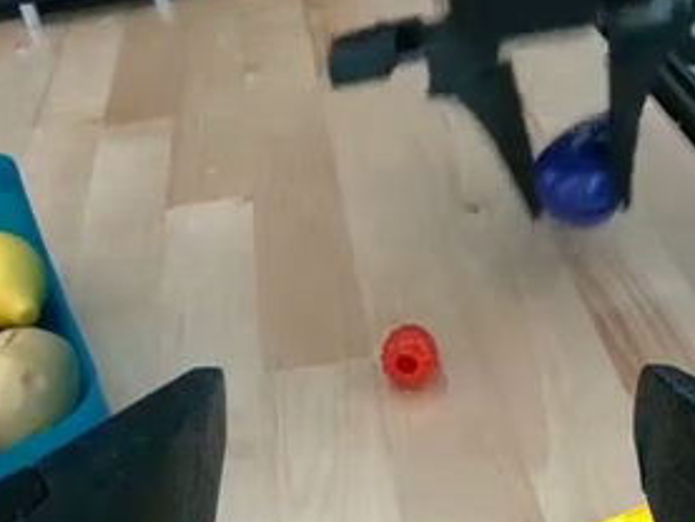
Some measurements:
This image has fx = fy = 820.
The spot at pixel (x=362, y=465) appears at a camera distance of 29.5 cm.
Relative to the camera, the spot at pixel (x=48, y=299) sits at a depth of 36.6 cm.
The segment joining the spot at pixel (x=287, y=217) and the spot at pixel (x=565, y=450) has a length of 19.1 cm.
The spot at pixel (x=382, y=164) appears at a camera distance of 44.4 cm.
The depth of the spot at pixel (x=565, y=450) is 29.0 cm.
In camera coordinates, the spot at pixel (x=272, y=272) has a depth of 38.5 cm.
The spot at pixel (x=362, y=465) lies at a distance from the spot at pixel (x=525, y=327) of about 9.4 cm.
